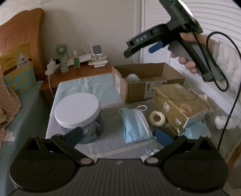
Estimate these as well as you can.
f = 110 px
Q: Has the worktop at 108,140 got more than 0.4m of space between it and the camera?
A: No.
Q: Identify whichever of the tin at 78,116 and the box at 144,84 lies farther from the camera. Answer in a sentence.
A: Measured from the camera, the farther of the tin at 78,116 and the box at 144,84 is the box.
